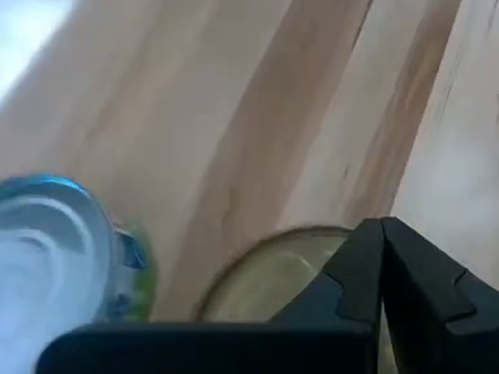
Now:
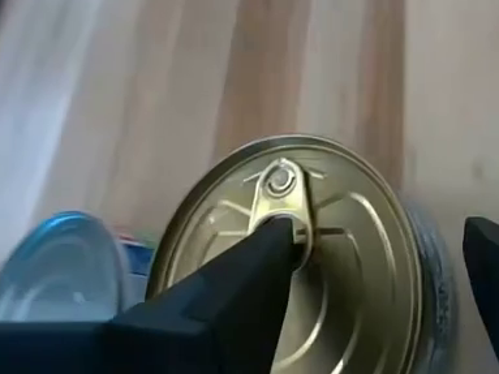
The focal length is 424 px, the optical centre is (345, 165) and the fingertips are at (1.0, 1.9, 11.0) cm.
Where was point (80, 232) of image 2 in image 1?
[69, 201]
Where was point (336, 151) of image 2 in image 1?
[333, 234]
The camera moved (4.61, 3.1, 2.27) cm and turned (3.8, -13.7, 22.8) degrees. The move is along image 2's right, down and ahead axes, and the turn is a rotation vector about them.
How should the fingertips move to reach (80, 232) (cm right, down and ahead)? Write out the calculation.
Match in image 1: (69, 201)
Lens distortion: small
Without the rotation = (69, 201) rotated by (-3.8, 13.7, -22.8) degrees = (227, 300)
Shift in x = 227 - 80 = 147 px
Pixels from centre = 227 - 345 = -118 px
Depth = (focal length × move right - pixels from centre × move ahead) / shift = (424 × 4.61 - (-118) × 2.27) / 147 = (1954.64 - (-267.86)) / 147 = 2222.5 / 147 = 15.1 cm
Right of the camera ≈ -9.6 cm
Down from the camera ≈ 2.4 cm
Offset = (right, down, depth) - fingertips = (-9.6, 2.4, 15.1) - (1.0, 1.9, 11.0) = (-10.6, 0.5, 4.1) cm
If I closed now, would that point be between the fingertips? no
